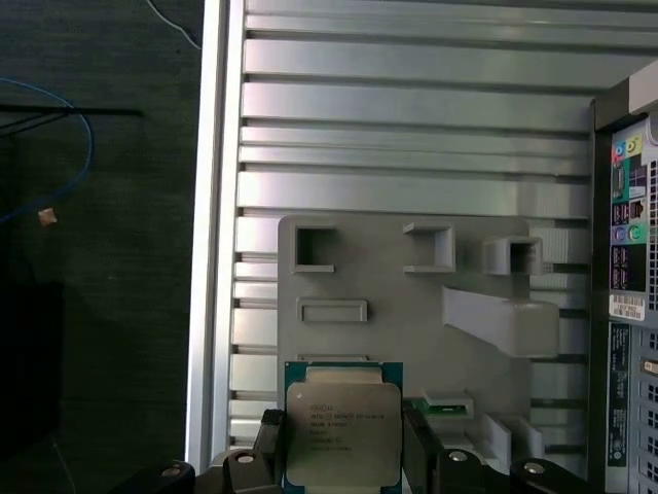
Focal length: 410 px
Question: Is it the cpu near (x=341, y=432) or the grey fixture plate near (x=412, y=340) that's farther from the camera?
Answer: The grey fixture plate

Question: Work out how far pixel (x=267, y=34) is from the camera's viewpoint.
Answer: Roughly 36.2 cm

Question: Which object, pixel (x=245, y=401) or pixel (x=32, y=130), has more distance to the camera?
Answer: Pixel (x=32, y=130)

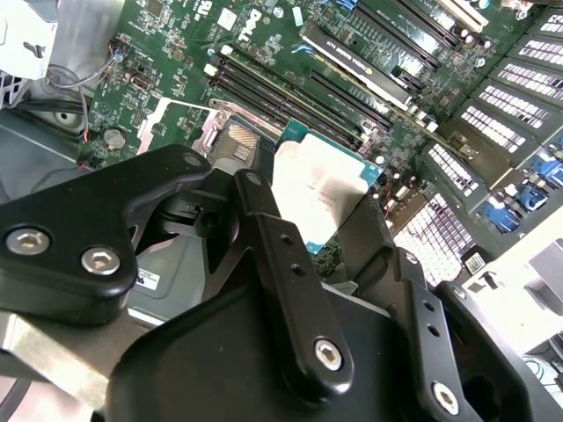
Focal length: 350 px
Question: Is it the chip near (x=325, y=189) or the socket near (x=236, y=140) that's farther from the camera?
Answer: The socket

Question: Work out how far pixel (x=206, y=174) is from the camera's viewpoint.
Answer: Roughly 10.8 cm

Question: Which object, pixel (x=86, y=40) or pixel (x=355, y=374), has more distance to the camera?
Answer: Pixel (x=86, y=40)

